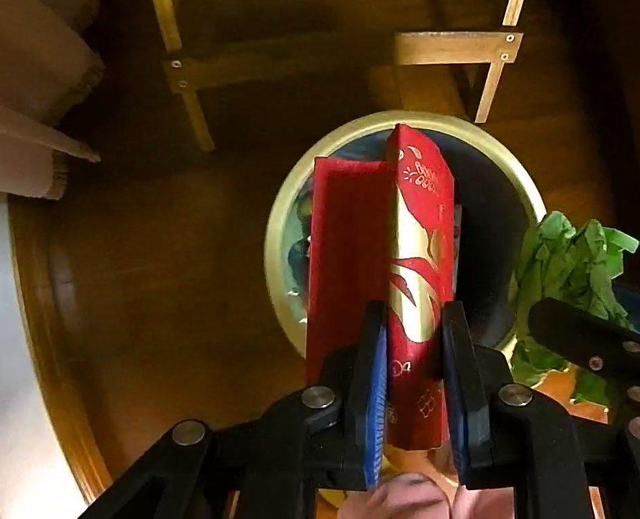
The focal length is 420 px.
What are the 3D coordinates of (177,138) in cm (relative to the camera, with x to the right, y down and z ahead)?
(-20.3, -15.9, 55.1)

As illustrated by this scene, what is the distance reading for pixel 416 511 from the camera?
405mm

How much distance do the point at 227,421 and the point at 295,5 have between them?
614mm

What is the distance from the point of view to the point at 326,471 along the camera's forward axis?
0.069 meters

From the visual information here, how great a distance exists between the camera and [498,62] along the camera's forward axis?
1.454ft

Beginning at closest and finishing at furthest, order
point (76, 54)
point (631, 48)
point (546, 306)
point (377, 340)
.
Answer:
point (377, 340)
point (546, 306)
point (631, 48)
point (76, 54)

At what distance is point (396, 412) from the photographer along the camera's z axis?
0.105m

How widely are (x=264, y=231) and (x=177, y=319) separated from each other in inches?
6.82

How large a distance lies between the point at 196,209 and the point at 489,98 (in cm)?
41.8

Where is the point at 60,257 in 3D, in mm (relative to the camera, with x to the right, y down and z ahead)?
(-395, 9, 555)

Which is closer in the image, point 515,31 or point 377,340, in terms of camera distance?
point 377,340

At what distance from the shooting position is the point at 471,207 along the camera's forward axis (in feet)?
1.393

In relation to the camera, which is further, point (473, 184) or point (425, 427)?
point (473, 184)

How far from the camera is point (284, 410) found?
0.078 metres

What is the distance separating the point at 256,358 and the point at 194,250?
0.164 meters

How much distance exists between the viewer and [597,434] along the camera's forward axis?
2.46 inches

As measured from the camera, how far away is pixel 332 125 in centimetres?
55.2

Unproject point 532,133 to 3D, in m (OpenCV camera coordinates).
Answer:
(0.309, -0.184, 0.548)

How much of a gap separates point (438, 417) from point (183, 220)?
50.8 centimetres

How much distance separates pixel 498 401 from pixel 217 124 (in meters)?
0.550

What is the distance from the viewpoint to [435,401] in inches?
4.12

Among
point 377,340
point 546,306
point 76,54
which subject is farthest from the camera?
point 76,54

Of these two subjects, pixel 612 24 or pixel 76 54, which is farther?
pixel 76 54
